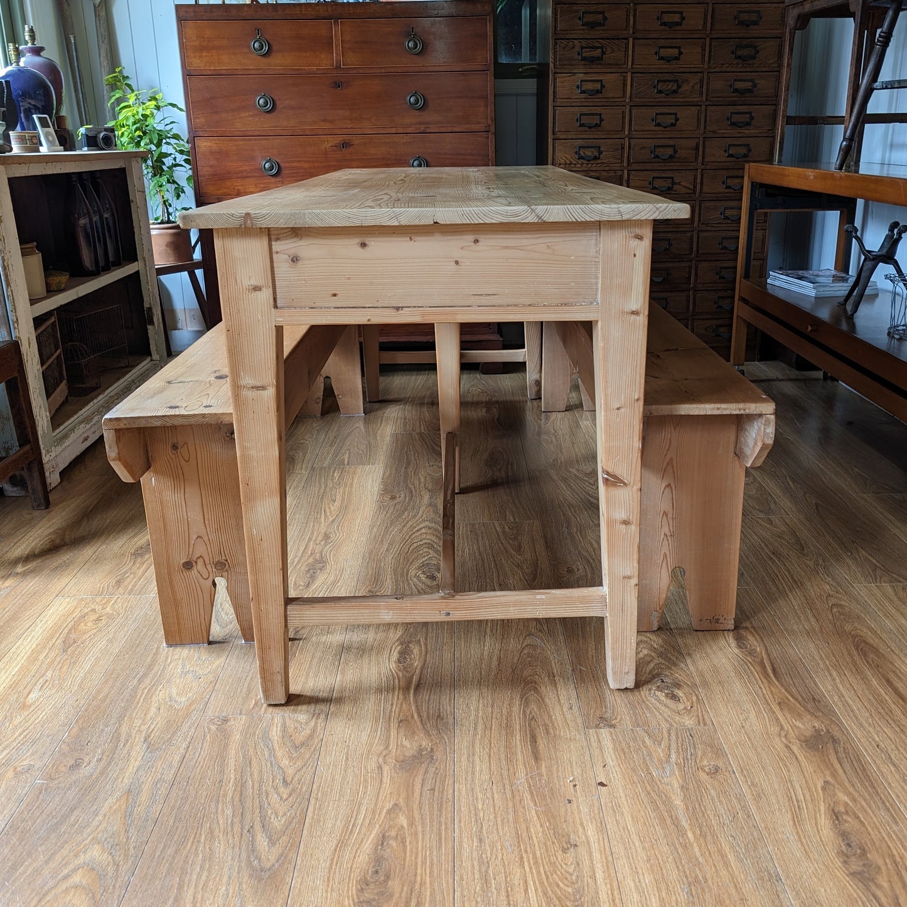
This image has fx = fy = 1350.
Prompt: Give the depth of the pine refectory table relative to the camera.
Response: The depth is 2.07 m.

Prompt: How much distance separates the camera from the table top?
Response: The table top sits about 2.15 m away.

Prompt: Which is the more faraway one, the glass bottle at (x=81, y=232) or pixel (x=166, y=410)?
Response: The farther one is the glass bottle at (x=81, y=232).

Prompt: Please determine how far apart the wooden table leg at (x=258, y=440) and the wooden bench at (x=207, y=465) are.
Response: I get 0.23 m.

